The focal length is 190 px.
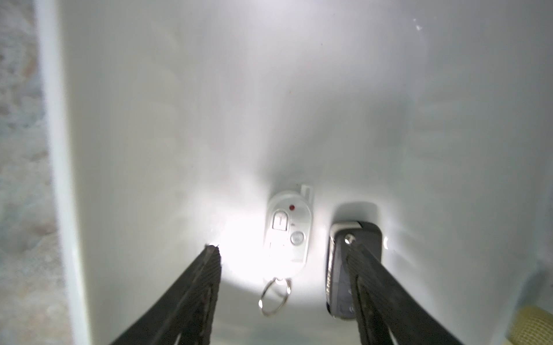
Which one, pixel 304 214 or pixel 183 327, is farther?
pixel 304 214

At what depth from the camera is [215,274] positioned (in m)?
0.087

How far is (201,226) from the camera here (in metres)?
0.119

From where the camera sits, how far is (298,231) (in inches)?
4.57

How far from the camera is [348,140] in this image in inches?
4.80

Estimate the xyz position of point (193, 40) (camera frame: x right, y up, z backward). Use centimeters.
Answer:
(-4.6, 6.8, -10.7)

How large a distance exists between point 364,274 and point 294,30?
12.2 cm

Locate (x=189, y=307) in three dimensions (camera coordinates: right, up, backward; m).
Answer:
(-0.029, -0.042, -0.066)

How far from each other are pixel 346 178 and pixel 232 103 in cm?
8.3

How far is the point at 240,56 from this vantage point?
11.0 centimetres

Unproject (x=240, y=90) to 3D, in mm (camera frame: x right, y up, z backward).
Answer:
(-21, 44, -112)

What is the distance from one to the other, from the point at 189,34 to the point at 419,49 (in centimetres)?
13.7

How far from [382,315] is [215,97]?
0.123 metres

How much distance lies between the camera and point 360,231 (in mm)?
117

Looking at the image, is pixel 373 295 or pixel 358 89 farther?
pixel 358 89

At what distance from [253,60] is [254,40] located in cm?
1.0

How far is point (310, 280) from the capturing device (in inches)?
5.22

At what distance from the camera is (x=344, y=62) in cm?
11.4

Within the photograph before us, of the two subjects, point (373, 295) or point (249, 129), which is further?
point (249, 129)

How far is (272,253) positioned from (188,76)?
10.7 cm

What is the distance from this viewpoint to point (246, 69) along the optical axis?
0.365 ft
